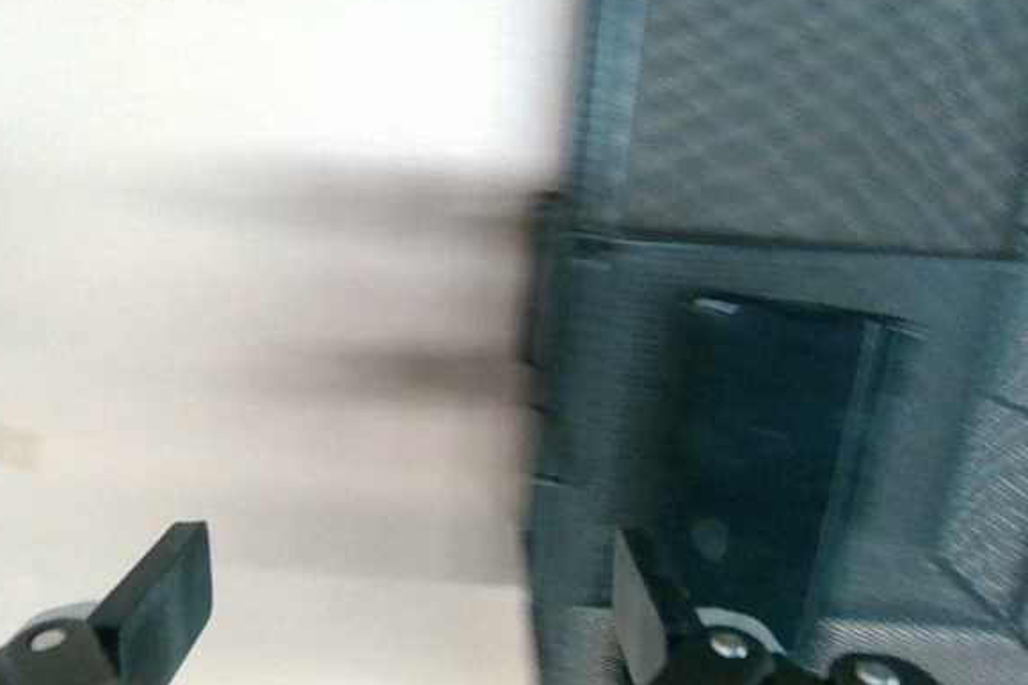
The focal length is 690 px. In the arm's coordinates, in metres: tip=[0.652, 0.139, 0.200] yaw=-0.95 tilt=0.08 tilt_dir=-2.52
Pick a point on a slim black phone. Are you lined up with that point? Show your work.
Slim black phone: at (774, 458)
Spot straight below the gripper: (439, 327)
Offset right in the image ≈ 0.120 m
Offset up in the image ≈ -0.014 m
Image right, in the arm's axes = (cos(yaw), sin(yaw)) = (cos(-0.95), sin(-0.95)) = (0.582, -0.813)
Image up, in the arm's axes = (-sin(yaw), cos(yaw)) = (0.813, 0.582)
Move = offset right × image right + offset up × image up = 0.120 × (0.582, -0.813) + (-0.014) × (0.813, 0.582) = (0.058, -0.106) m
Target = tip + move = (0.652, 0.139) + (0.058, -0.106) = (0.710, 0.033) m
Distance to move = √(0.058² + (-0.106)²) = 0.121 m
Lined up (within 0.02 m)? 0.121 ≥ 0.02, so no
